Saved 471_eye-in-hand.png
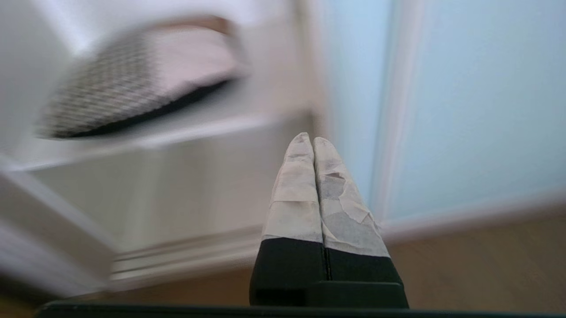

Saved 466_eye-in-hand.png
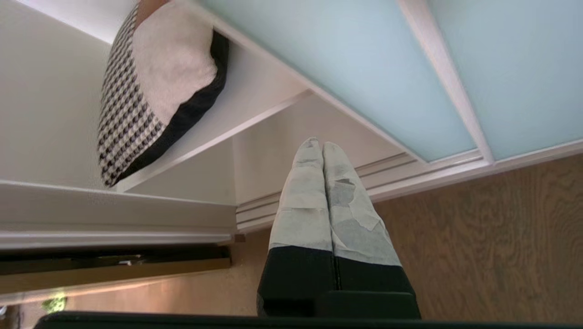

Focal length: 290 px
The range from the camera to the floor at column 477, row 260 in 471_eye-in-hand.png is 33 inches.
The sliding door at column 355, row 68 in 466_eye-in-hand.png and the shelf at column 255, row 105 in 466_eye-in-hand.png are 9 inches apart.
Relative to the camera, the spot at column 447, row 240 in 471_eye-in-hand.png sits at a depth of 35 inches.
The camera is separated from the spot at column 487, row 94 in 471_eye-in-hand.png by 20 inches.
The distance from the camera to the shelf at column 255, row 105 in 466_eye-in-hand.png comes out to 19 inches.
